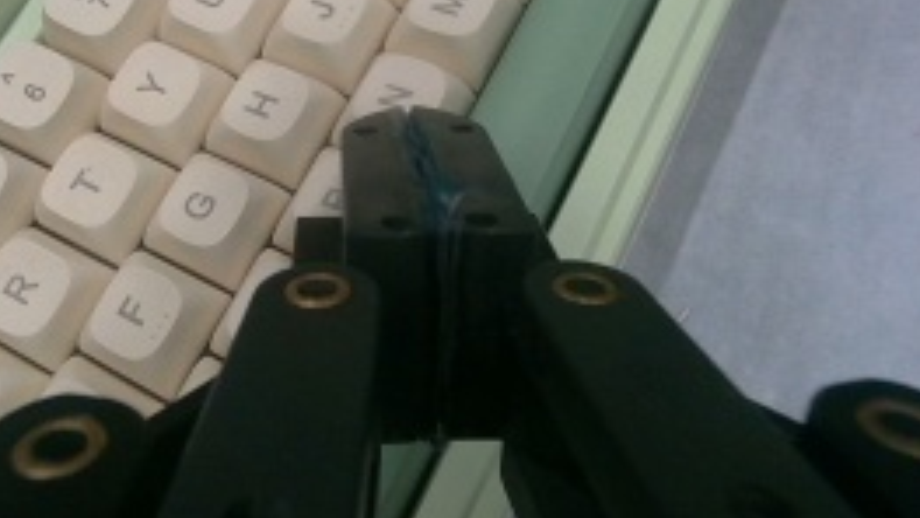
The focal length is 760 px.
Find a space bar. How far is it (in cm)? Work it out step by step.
Position in the image: (543, 96)
Endpoints: (512, 43), (608, 93)
Size in the image = √((608 - 512)² + (93 - 43)²) = 108 px
Physical size ≈ 1.7 cm
Distance from the camera = focal length · physical size / size in the image = 760 · 1.7 / 108 = 12.0 cm
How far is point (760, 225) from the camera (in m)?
0.130
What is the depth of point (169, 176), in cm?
12.3
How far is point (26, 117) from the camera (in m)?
0.123
